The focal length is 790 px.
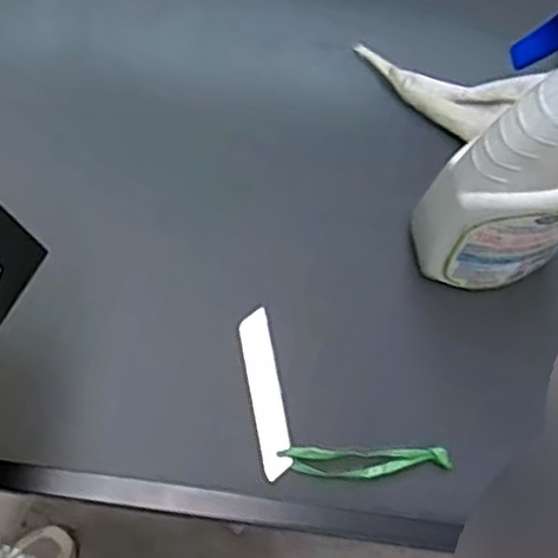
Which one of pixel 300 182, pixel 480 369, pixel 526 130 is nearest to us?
pixel 526 130

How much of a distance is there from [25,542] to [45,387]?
776 mm

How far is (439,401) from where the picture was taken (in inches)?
21.18

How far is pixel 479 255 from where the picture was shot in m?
0.47

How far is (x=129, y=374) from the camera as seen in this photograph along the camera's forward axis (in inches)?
22.98

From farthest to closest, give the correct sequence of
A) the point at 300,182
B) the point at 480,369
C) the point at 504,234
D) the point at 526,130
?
the point at 300,182 → the point at 480,369 → the point at 504,234 → the point at 526,130

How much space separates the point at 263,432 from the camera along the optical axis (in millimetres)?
481

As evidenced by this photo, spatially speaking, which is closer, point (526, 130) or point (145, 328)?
point (526, 130)

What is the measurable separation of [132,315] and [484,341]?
0.25 m

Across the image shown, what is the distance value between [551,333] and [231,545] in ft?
2.76

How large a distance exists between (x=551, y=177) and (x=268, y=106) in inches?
10.03

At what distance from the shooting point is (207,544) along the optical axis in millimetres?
1228

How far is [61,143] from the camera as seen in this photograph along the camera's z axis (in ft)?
1.96

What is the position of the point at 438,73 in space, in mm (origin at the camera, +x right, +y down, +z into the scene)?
(111, -143, 571)

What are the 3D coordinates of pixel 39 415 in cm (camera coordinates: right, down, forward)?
(-17.0, 9.7, 54.8)

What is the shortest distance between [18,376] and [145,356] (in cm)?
9.4

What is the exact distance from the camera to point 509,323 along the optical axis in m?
0.53

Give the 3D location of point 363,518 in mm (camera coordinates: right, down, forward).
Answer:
(53, 150, 497)

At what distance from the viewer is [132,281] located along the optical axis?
598 millimetres

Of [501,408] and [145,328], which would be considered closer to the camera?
[501,408]

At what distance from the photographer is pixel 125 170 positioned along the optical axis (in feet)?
1.99

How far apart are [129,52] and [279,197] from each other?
15.8 cm
